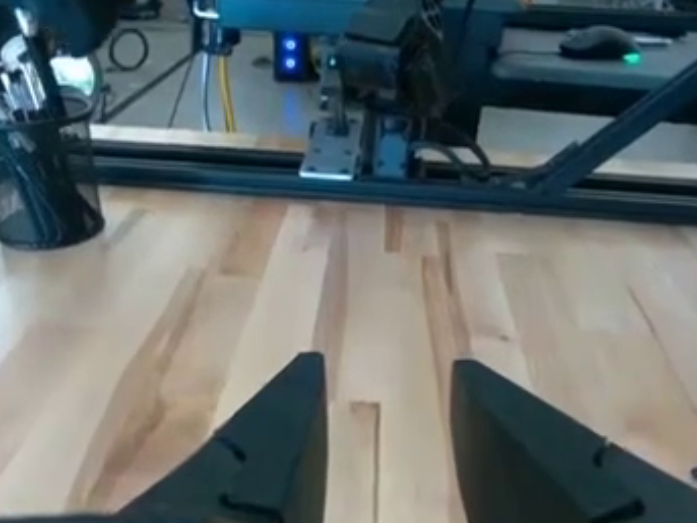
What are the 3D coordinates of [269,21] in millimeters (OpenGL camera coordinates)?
(-104, 313, -860)

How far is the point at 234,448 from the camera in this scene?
72mm

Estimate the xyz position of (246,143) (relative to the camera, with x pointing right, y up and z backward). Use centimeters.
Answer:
(-10.7, 12.3, -68.8)

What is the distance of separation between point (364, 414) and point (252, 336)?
0.095m

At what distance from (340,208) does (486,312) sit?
193 millimetres

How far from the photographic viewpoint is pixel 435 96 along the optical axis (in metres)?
0.575

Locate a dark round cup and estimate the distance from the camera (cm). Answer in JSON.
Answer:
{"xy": [41, 180], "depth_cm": 48.0}

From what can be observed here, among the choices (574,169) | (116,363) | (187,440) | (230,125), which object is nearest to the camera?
(187,440)

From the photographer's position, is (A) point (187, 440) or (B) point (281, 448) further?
(A) point (187, 440)

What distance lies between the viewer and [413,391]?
36.5 cm

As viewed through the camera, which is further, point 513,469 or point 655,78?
point 655,78

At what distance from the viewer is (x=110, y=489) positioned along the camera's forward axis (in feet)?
0.961

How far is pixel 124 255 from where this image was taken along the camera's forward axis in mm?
489

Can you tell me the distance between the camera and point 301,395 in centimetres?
8.8

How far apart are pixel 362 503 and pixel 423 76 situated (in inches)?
15.14

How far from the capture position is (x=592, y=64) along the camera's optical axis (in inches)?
34.88

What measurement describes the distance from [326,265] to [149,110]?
2987mm

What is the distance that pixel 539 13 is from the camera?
1.078 metres
